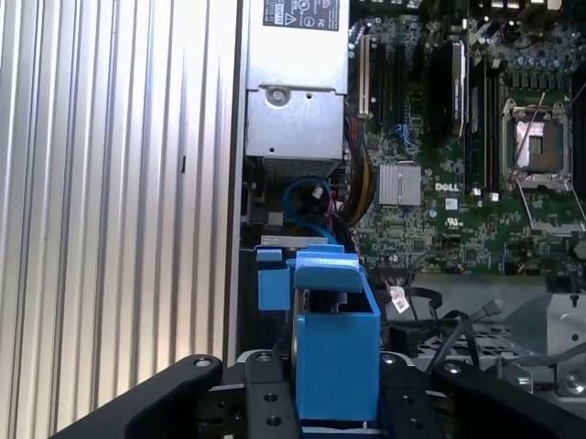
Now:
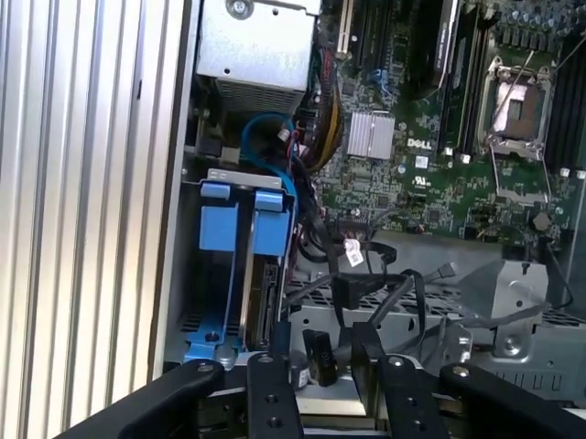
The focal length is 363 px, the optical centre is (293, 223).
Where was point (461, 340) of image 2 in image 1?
[520, 380]
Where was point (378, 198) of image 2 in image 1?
[414, 243]
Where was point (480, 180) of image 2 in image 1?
[512, 215]
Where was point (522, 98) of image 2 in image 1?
[541, 133]
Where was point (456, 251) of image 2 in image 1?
[498, 288]
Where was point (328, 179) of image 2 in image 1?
[363, 229]
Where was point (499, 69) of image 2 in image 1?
[513, 109]
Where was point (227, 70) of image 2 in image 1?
[272, 149]
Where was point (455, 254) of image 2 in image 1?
[498, 291]
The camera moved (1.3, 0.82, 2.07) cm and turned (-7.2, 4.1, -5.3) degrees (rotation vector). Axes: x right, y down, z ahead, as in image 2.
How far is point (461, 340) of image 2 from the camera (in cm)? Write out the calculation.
Match in image 1: (520, 380)
Lens distortion: small
With the camera's turn undone = (520, 380) rotated by (7.2, -4.1, 5.3) degrees = (464, 341)
Disparity in x = 464 − 461 = 3 px, too small to triangulate
Depth by eye ≈ 24.3 cm
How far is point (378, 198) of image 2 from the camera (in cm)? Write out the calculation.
Match in image 1: (414, 243)
Lens distortion: small
With the camera's turn undone = (414, 243) rotated by (7.2, -4.1, 5.3) degrees = (385, 207)
Disparity in y = 207 − 198 = 9 px, too small to triangulate
Depth by eye ≈ 36.7 cm
